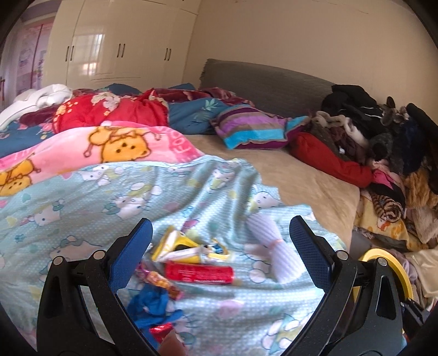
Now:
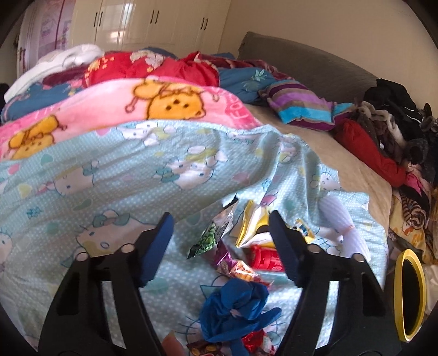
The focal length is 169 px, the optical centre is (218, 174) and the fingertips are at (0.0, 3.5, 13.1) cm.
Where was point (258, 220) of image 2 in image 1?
[174, 240]
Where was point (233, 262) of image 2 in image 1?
[147, 272]
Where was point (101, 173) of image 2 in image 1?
[65, 209]
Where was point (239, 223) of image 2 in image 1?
[159, 243]
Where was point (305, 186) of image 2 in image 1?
[233, 207]
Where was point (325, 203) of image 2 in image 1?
[251, 222]
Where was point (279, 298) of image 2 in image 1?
[194, 305]
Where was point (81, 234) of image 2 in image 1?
[52, 252]
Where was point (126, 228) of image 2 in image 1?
[82, 248]
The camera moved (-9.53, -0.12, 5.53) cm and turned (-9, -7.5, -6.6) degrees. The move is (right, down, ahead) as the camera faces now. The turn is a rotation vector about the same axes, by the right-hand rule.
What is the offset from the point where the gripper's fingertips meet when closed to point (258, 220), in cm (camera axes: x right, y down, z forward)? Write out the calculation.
In image 1: (174, 240)
Lens distortion: too large to triangulate
Depth by eye ~ 20.3 cm
Right of the camera ~ 5.0 cm
Down from the camera ~ 5.7 cm
Offset = (right, down, depth) - fingertips = (5.0, 5.7, 20.3) - (0.0, 3.5, 13.1) = (5.0, 2.2, 7.2) cm
Would the fingertips close on that exact spot? no
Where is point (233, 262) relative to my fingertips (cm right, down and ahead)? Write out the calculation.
In image 1: (147, 272)
Lens distortion: too large to triangulate
Depth by eye ~ 15.3 cm
Right of the camera ~ 1.5 cm
Down from the camera ~ 8.8 cm
Offset = (right, down, depth) - fingertips = (1.5, 8.8, 15.3) - (0.0, 3.5, 13.1) = (1.5, 5.3, 2.2) cm
Would the fingertips close on that exact spot? no
